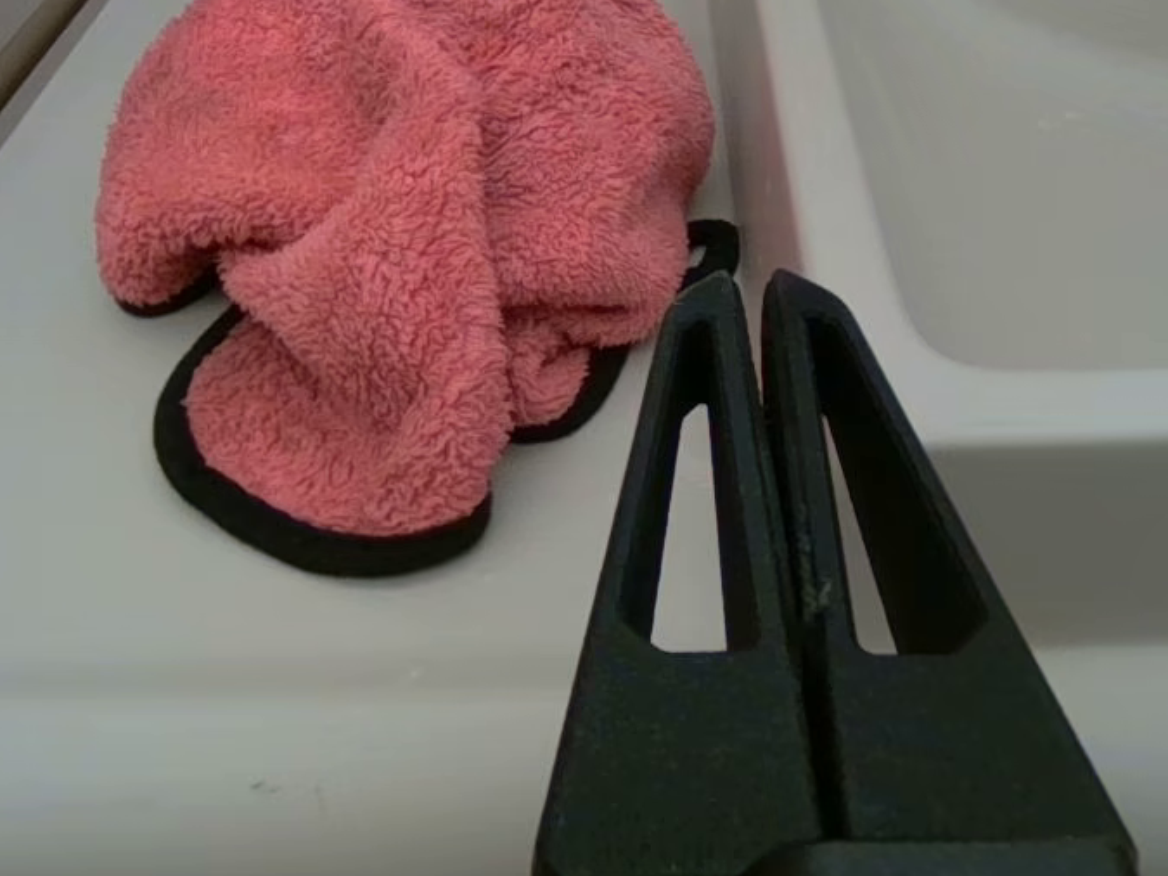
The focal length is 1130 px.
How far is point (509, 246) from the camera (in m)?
0.224
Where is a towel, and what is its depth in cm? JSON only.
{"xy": [409, 149], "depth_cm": 21.2}
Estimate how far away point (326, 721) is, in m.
0.187
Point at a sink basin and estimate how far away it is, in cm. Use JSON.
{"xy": [1139, 14], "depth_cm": 46.4}
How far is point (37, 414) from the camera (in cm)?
25.1
